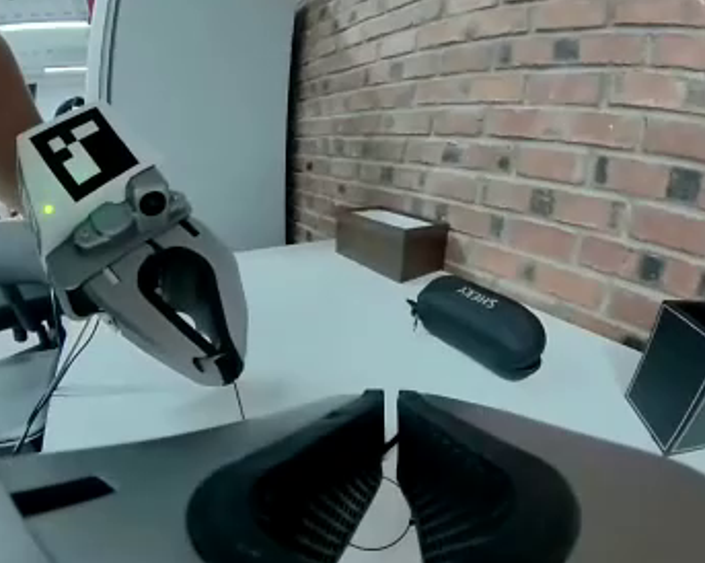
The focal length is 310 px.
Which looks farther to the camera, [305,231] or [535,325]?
[305,231]

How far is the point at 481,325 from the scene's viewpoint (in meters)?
0.305

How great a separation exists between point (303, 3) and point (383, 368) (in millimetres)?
1142

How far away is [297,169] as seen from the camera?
1011mm

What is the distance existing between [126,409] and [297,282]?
32.3 cm

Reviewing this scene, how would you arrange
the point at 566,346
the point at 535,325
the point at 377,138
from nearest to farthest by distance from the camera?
1. the point at 535,325
2. the point at 566,346
3. the point at 377,138

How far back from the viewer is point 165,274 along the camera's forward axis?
0.687ft

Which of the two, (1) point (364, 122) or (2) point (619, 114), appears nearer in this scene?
(2) point (619, 114)

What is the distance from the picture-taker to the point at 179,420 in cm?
25.8

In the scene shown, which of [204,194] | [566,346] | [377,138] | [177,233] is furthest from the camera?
[204,194]

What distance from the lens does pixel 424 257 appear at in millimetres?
551

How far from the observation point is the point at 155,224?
19.2cm

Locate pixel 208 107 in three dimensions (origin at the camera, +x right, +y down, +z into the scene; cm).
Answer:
(-39.6, -44.9, 72.4)

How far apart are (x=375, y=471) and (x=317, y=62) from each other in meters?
1.010

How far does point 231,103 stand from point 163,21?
0.279m

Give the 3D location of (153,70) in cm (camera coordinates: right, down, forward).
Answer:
(-50.9, -49.6, 60.4)

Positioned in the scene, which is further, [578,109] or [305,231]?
[305,231]

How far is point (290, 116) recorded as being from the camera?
0.988 m

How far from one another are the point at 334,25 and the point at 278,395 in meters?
0.921

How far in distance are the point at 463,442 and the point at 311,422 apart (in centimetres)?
4.3

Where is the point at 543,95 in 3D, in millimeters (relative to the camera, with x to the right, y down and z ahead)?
(283, -276, 360)

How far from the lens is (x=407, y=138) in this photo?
23.53 inches

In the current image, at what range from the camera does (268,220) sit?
3.158 ft
